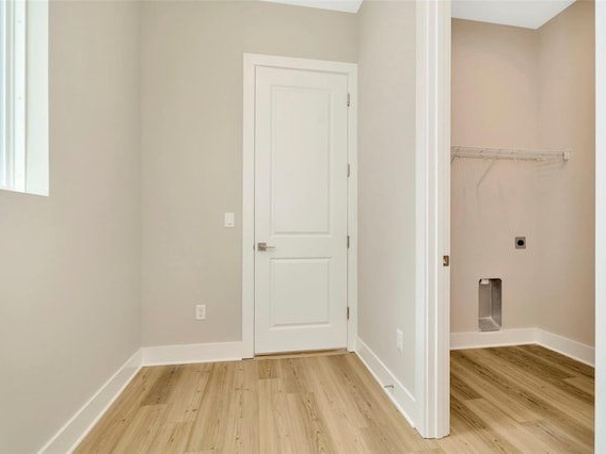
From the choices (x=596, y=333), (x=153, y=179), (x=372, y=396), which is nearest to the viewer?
(x=596, y=333)

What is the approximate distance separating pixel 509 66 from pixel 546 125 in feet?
2.06

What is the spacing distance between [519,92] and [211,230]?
9.81 ft

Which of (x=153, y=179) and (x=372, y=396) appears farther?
(x=153, y=179)

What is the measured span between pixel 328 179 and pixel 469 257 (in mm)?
1439

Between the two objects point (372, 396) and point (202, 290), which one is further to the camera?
point (202, 290)

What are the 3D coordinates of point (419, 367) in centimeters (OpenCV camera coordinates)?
(60, 72, 153)

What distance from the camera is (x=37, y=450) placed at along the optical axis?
1.25 m

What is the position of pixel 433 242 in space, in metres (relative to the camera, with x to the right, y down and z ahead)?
(0.65, 0.08, 1.47)

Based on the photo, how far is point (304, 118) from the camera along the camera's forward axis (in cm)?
256

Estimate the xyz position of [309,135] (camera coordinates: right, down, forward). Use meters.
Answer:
(0.06, -0.77, 2.56)

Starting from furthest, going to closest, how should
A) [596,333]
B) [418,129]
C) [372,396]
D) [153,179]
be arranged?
[153,179], [372,396], [418,129], [596,333]

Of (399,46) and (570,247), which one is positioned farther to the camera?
(570,247)

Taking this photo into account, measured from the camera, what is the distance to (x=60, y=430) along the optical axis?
4.55 ft

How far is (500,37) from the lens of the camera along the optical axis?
8.81 ft

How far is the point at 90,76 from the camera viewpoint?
5.45 feet

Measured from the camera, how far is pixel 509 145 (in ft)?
8.84

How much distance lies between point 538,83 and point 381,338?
8.92 feet

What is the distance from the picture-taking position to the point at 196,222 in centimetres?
243

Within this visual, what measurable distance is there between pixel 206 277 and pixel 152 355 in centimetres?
71

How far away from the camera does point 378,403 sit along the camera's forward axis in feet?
5.92

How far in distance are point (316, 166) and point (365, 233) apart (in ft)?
2.31

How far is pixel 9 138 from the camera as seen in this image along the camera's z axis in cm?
128
